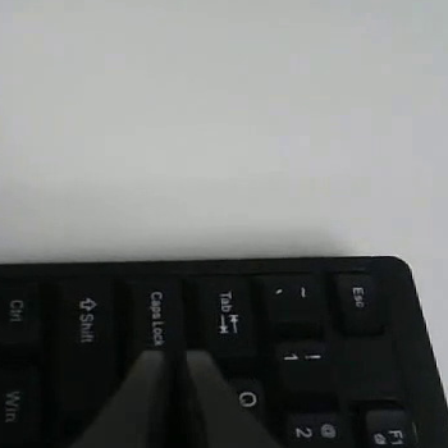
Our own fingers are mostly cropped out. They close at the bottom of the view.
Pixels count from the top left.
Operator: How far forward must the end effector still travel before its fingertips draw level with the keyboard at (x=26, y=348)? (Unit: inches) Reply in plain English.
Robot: Measured along the approach axis, the fingertips are short of the keyboard at (x=26, y=348) by 1.7 in.
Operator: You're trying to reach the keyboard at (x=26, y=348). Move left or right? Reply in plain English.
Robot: In the photo, the keyboard at (x=26, y=348) is found to the left of the gripper.
